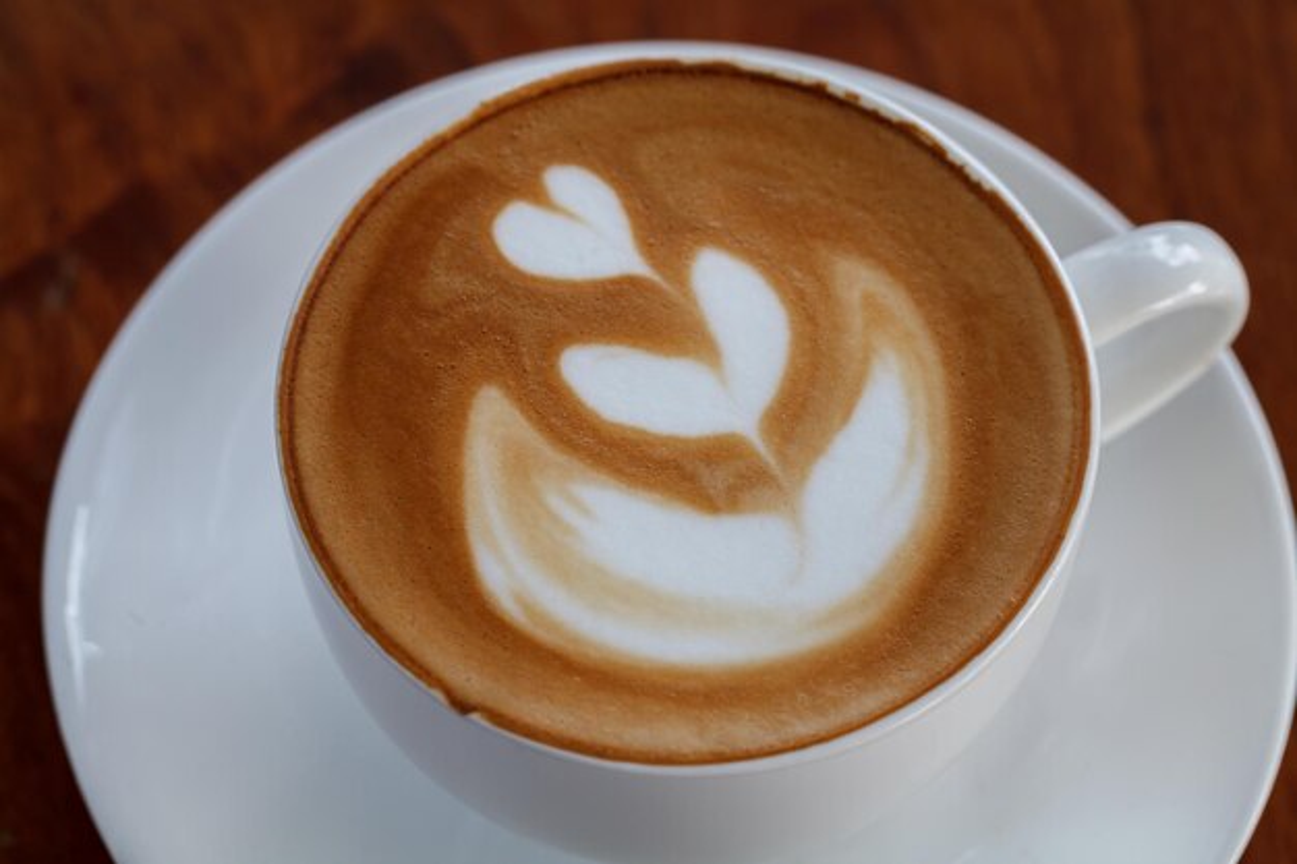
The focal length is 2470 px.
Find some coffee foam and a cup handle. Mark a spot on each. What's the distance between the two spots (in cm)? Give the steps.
Coffee foam: pixel (684, 413), depth ≈ 26.8 cm
Cup handle: pixel (1157, 313), depth ≈ 27.7 cm
Offset across the image ≈ 5.4 cm
Depth offset = 27.7 − 26.8 = 0.9 cm
Straight-line distance = √(offset across the image² + depth offset²) = √(5.4² + 0.9²) = 5.5 cm
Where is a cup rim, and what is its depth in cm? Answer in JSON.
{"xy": [958, 160], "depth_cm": 28.2}
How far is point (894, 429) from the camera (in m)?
0.266
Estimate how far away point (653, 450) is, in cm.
26.5
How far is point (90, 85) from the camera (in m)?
0.354
